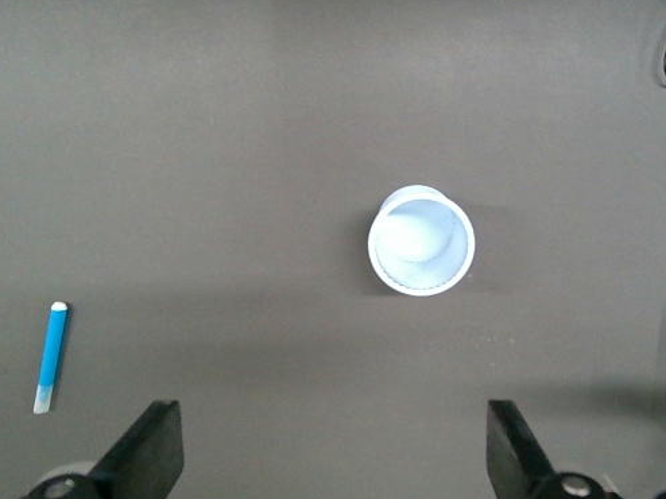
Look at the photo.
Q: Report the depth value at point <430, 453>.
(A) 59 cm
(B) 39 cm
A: A
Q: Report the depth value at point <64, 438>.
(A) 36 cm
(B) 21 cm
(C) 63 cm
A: C
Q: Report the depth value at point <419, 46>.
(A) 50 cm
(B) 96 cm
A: A
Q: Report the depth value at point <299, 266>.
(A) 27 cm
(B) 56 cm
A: B
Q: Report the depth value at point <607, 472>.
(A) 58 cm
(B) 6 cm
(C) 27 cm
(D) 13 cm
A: A
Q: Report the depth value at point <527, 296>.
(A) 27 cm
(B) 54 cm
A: B
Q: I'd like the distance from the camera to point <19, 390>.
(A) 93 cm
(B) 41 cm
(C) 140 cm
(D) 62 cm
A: D
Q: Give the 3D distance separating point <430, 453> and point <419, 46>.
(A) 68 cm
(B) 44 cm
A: B
